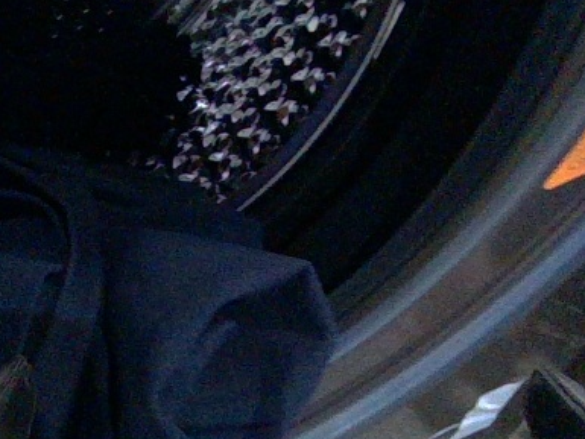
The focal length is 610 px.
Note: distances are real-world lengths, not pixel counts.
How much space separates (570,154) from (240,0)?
0.405 meters

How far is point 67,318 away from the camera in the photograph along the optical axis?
0.647ft

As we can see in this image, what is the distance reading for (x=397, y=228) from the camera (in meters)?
0.297

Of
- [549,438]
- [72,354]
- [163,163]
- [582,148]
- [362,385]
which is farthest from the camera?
[163,163]

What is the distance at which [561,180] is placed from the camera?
0.269 m

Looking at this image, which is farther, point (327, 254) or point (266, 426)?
point (327, 254)

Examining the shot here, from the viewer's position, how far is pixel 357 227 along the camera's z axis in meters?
0.310

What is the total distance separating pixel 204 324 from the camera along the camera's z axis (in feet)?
0.653

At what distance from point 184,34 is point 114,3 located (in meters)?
0.076

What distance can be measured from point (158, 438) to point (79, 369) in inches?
1.51

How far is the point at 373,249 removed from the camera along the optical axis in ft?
0.995

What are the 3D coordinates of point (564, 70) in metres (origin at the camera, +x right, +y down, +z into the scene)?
(0.095, -0.052, 0.231)

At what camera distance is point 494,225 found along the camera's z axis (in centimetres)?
27.8

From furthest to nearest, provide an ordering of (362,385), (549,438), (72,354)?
(362,385) > (72,354) > (549,438)

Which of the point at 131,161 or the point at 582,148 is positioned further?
the point at 131,161

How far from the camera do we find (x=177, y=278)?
213 mm

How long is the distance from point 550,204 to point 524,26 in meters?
0.085

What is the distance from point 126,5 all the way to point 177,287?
48.8 cm

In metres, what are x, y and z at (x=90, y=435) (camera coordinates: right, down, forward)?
(-0.065, 0.069, 0.183)

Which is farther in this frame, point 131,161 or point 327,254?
point 131,161

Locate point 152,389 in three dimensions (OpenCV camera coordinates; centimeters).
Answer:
(-4.3, 5.3, 18.1)

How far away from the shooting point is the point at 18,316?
0.197 m

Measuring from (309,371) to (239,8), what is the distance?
1.454 ft
